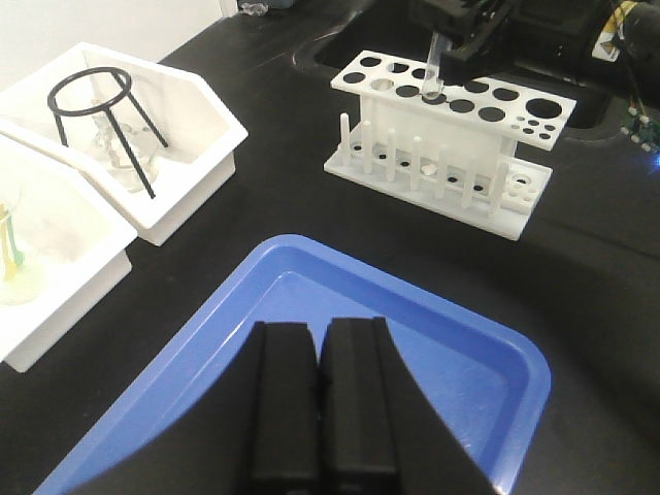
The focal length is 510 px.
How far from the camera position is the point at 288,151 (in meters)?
0.597

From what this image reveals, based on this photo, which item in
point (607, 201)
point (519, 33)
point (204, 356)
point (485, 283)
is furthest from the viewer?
point (607, 201)

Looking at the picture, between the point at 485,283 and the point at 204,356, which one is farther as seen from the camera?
the point at 485,283

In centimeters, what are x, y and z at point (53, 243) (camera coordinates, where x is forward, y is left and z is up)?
(49.6, 26.2, -1.6)

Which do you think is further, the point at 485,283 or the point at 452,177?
the point at 452,177

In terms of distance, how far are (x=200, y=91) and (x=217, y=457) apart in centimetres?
48.9

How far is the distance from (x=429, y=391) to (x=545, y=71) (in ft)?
0.797

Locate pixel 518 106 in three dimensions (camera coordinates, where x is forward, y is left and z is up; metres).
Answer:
(0.456, -0.175, 0.108)

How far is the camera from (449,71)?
0.347m

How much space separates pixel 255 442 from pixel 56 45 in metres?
0.684

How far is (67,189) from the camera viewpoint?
437mm

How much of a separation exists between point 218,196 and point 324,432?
49.2 centimetres

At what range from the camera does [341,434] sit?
0.077 m

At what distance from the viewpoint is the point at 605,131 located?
0.562 meters

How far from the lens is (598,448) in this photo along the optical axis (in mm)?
353

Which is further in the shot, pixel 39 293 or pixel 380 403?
pixel 39 293

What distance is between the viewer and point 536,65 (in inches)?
13.27

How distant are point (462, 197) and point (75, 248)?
14.77 inches

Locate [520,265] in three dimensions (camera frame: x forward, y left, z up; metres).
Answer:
(0.458, -0.178, -0.035)

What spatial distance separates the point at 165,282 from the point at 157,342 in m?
0.065

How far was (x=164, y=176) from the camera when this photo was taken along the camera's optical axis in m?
0.582

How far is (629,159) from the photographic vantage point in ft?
1.744

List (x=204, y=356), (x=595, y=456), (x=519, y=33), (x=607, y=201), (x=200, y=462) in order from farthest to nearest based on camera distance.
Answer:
(x=607, y=201)
(x=204, y=356)
(x=595, y=456)
(x=519, y=33)
(x=200, y=462)
